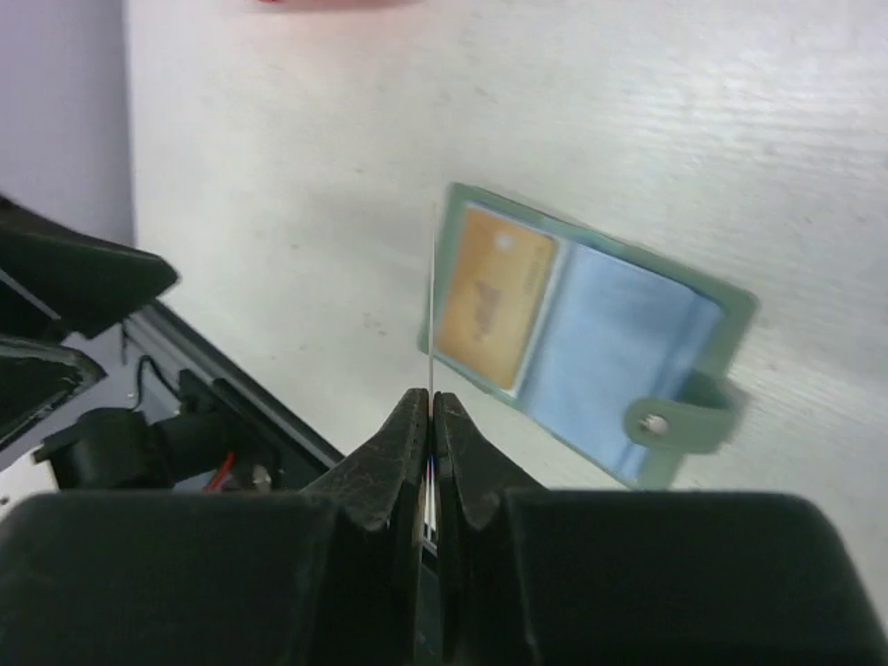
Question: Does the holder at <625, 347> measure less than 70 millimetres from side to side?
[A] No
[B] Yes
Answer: [A]

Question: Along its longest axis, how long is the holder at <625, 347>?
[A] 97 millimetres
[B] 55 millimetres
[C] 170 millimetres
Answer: [C]

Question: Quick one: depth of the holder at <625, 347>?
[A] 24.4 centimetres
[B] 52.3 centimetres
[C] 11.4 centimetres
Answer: [A]

